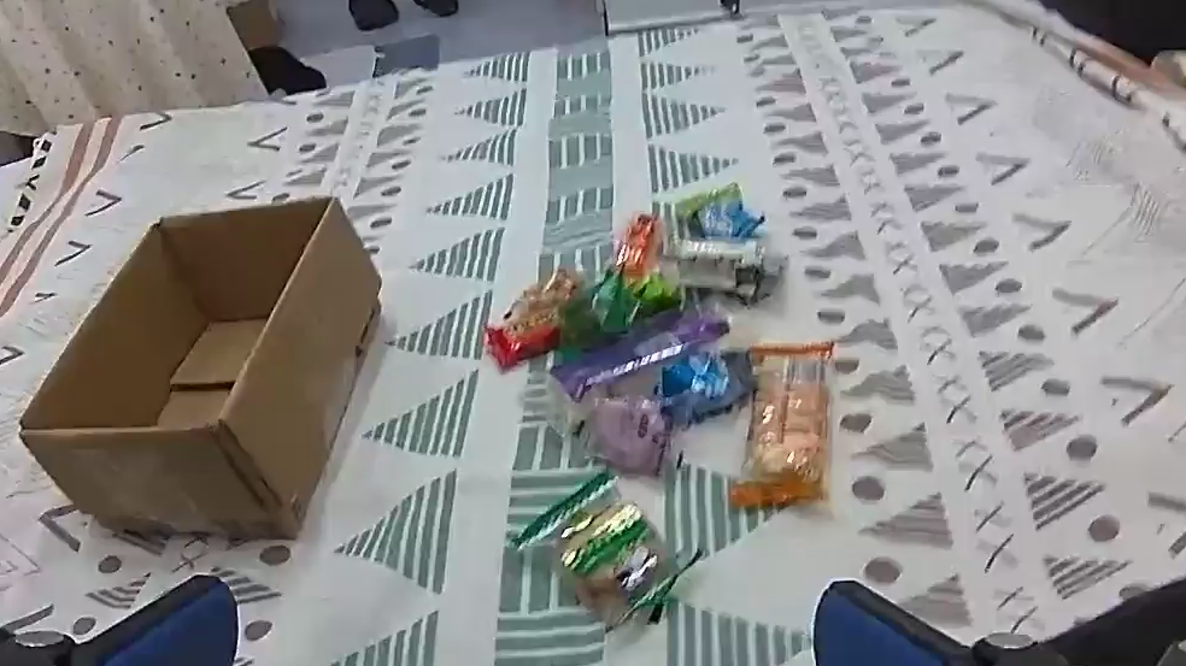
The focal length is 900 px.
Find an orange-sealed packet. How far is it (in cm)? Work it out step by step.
Pixel: (788, 441)
Edges: (750, 424), (831, 426)
Size in the image = sqrt((831 - 750)**2 + (426 - 424)**2) = 81 px
Actual size ~ 4.3 cm
Distance from the camera = focal length * actual size / size in the image = 900 * 4.3 / 81 = 47.8 cm
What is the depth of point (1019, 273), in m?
0.52
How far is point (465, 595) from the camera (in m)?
0.45
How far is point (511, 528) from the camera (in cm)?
47.1
